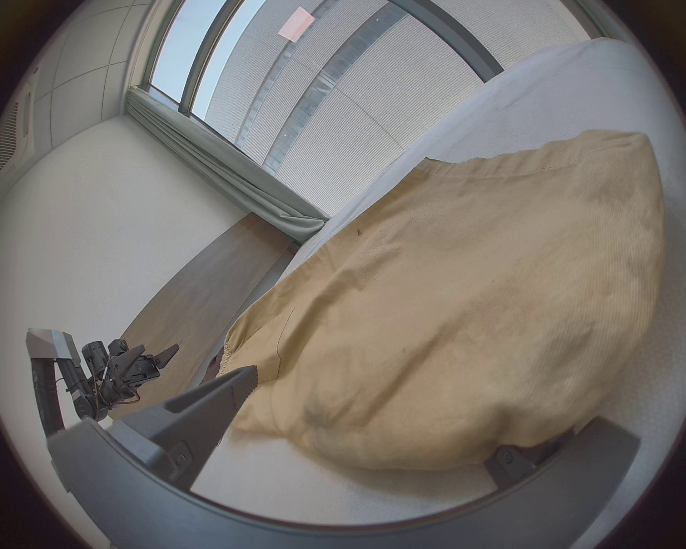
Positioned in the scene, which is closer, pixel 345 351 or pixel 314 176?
pixel 345 351

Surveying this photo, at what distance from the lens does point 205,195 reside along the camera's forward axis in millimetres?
1085

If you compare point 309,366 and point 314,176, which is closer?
point 309,366

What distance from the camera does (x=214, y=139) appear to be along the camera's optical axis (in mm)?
899

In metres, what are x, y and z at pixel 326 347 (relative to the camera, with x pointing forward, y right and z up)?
(0.127, -0.011, -0.052)

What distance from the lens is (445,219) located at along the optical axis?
126 mm

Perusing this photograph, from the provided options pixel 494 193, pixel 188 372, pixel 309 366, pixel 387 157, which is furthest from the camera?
pixel 387 157

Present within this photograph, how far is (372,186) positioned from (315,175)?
24.50 inches

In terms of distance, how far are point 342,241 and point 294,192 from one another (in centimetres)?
102.3

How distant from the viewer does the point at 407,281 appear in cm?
11.7

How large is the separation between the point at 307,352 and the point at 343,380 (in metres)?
0.074

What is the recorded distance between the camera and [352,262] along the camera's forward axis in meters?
0.183

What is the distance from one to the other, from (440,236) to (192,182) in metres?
1.632

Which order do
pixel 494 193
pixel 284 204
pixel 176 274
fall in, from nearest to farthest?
pixel 494 193 < pixel 176 274 < pixel 284 204

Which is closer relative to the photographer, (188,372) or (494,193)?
(494,193)

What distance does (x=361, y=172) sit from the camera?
1044 mm

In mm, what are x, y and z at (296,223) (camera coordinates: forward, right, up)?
(1160, -296, 336)

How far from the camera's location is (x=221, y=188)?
1.064 meters

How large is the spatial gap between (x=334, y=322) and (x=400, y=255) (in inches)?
3.14

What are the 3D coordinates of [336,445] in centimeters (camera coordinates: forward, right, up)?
(6.3, -0.2, -7.4)

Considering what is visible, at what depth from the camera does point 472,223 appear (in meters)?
0.096

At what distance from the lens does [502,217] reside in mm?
75

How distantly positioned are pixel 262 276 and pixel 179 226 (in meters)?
0.629
